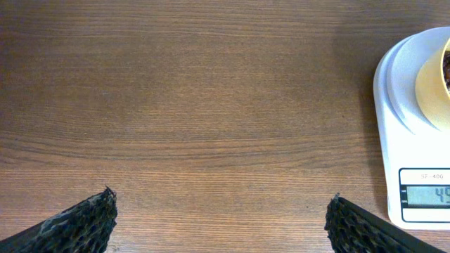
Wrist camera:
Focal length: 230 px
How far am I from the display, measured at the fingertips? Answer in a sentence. Measured at the fingertips, my distance to the display is 0.257 m.
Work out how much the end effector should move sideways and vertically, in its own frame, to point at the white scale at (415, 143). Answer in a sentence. It's 0.204 m right and 0.050 m down in the gripper's frame.
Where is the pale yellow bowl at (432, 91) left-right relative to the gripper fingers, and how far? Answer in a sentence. Compared with the fingertips, the pale yellow bowl sits off to the side by 0.200 m right.
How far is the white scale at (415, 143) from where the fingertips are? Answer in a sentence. The distance separating the white scale from the fingertips is 0.252 m.
